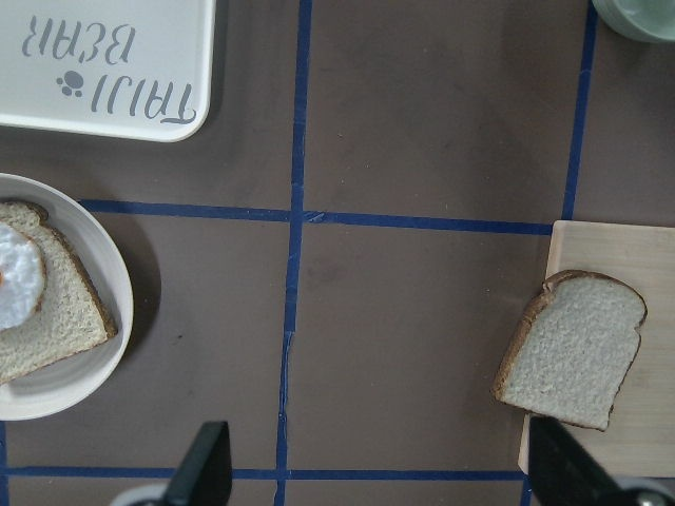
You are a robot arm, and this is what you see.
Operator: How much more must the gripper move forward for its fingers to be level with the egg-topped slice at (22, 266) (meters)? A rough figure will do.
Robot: Approx. 0.22m.
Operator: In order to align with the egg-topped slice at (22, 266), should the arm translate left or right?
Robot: Going by the photo, left.
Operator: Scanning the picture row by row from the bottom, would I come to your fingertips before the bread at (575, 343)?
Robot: Yes.
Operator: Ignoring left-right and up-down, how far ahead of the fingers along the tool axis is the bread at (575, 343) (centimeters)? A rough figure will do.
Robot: 26cm in the pointing direction.
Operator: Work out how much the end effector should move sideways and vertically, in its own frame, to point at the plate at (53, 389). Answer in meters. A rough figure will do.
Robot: The gripper should go 0.25m left and 0.08m down.
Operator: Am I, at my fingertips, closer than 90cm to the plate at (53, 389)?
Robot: Yes
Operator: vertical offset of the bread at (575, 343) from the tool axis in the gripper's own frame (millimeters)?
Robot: Go 45mm down.
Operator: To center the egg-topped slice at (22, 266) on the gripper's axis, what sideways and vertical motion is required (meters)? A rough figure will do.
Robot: Shift 0.26m left and 0.03m up.
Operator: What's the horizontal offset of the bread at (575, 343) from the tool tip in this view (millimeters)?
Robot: Around 192mm right.
